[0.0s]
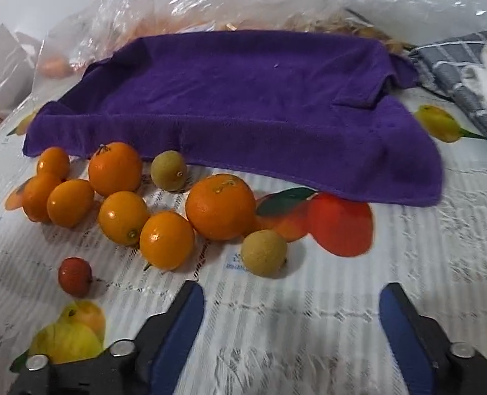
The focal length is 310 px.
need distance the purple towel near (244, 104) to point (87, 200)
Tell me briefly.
Somewhere around 162 mm.
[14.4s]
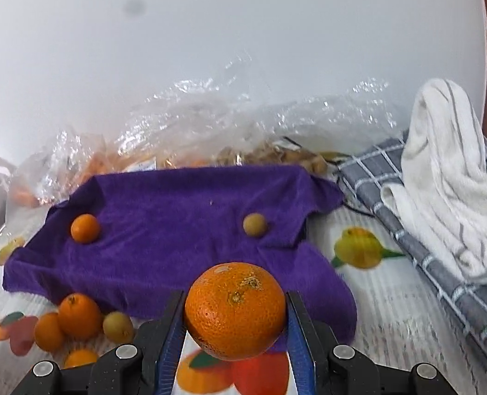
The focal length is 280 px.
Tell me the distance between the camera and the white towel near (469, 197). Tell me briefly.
The depth is 195 mm.
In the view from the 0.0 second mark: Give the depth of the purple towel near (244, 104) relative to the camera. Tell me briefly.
Looks like 283 mm.
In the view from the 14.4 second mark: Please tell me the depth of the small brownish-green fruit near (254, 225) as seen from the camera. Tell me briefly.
That's 290 mm.
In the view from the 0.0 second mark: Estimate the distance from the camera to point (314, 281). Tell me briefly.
Roughly 162 mm.
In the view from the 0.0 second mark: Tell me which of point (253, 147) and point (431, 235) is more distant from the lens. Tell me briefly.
Point (253, 147), it's more distant.
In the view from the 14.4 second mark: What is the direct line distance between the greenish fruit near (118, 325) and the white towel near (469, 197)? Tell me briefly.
I'd say 320 mm.
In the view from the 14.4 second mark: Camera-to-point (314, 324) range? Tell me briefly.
The camera is 88 mm from point (314, 324).
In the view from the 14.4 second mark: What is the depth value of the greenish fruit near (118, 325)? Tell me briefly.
Roughly 195 mm.
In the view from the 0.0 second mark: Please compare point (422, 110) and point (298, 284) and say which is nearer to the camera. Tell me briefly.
Point (298, 284) is nearer.
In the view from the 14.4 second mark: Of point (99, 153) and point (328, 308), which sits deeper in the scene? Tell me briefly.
Point (99, 153), I'd say.
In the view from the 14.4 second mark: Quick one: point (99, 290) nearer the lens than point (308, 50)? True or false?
True.
